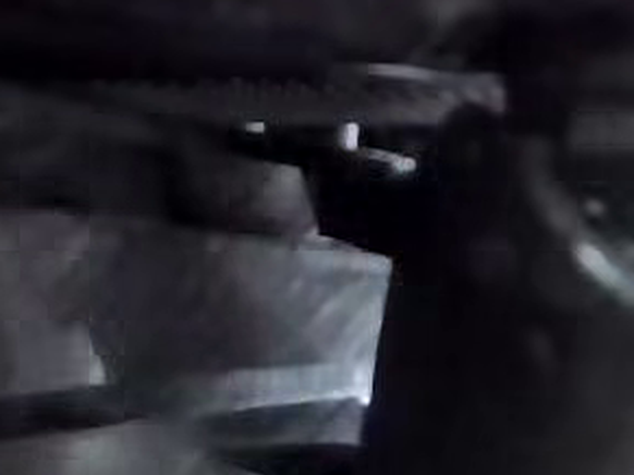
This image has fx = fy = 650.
Operator: I want to know how far the point at [147, 295] is from the point at [51, 330]. [cm] Leave out the unit.
Robot: 1.3
Operator: Estimate depth: the point at [51, 330]. [cm] Leave out the unit.
Robot: 8.4
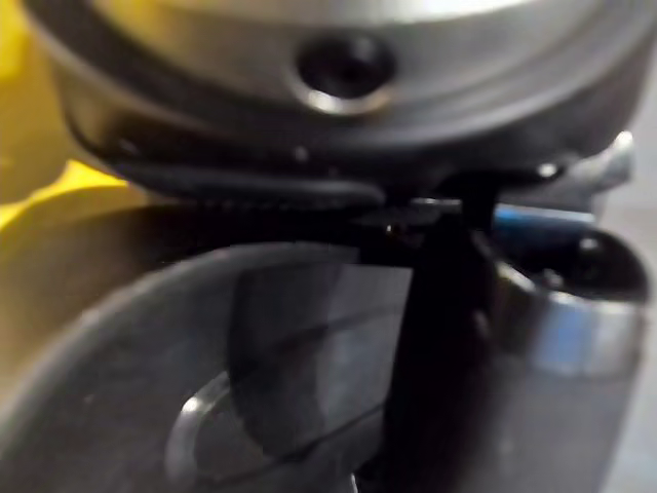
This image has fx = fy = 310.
Operator: I want to know how far the point at [374, 447] is from the point at [617, 110]. [cm] Leave out the unit.
Robot: 9.8
Operator: Estimate depth: the point at [364, 307]. [cm] Leave out the unit.
Robot: 8.8
